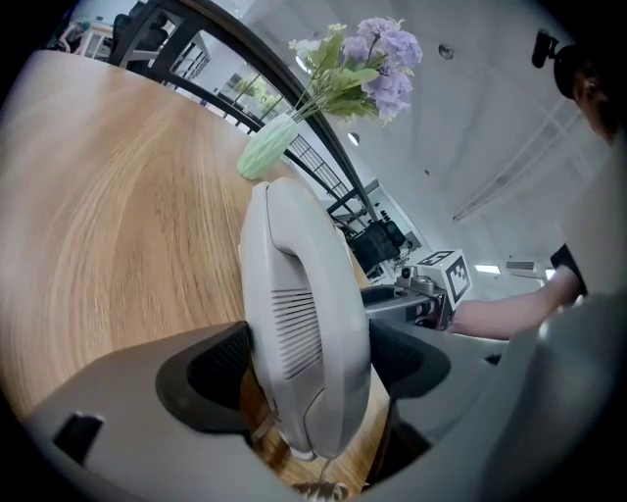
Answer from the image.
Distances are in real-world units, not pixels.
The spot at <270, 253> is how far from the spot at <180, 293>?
7.0 centimeters
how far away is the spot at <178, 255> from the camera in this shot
9.1 centimeters
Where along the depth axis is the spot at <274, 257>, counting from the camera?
10.0 centimeters
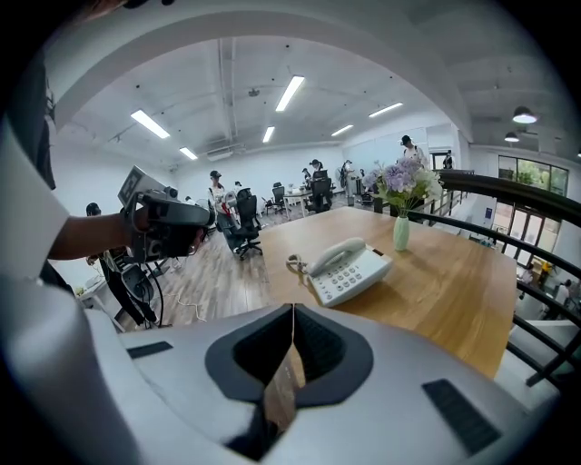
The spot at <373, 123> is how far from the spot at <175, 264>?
743.0 centimeters
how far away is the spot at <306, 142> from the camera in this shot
490.5 centimeters
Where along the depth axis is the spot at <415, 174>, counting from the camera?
28.2 centimeters
